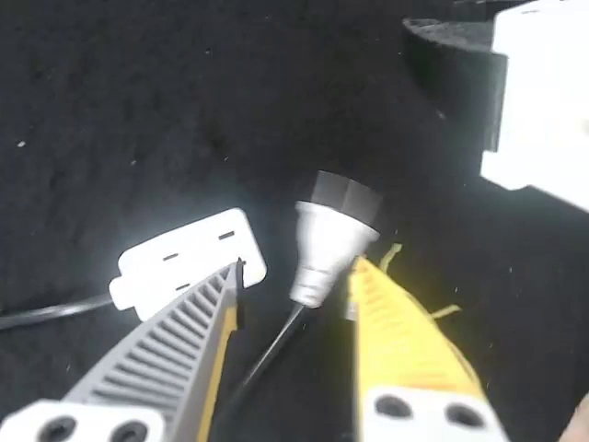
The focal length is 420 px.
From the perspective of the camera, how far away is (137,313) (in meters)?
0.171

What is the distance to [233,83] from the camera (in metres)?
0.193

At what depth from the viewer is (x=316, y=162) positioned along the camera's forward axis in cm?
19.0

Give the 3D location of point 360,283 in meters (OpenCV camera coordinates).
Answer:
(0.022, 0.019, 0.120)

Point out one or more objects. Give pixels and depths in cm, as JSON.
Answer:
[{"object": "white two-prong plug", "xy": [326, 243], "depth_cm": 14.9}, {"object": "white outlet socket", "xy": [189, 260], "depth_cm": 16.0}]

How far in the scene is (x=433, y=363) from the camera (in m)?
0.087

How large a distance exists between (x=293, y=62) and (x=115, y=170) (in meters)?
0.095

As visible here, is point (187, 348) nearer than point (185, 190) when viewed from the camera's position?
Yes

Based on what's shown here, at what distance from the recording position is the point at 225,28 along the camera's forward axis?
19.7cm

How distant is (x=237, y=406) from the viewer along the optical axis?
0.169 m

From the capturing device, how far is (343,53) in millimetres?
201

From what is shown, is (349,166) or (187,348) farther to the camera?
(349,166)

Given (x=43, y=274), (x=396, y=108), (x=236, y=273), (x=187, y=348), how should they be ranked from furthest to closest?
(x=396, y=108) > (x=43, y=274) > (x=236, y=273) > (x=187, y=348)

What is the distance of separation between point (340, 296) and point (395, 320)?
0.078 m

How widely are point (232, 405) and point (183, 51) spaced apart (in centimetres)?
15.6

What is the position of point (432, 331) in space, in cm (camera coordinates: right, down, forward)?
(3.4, 2.6, 9.7)

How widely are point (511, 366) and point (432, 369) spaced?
0.401 ft

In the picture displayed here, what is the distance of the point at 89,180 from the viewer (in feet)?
0.586
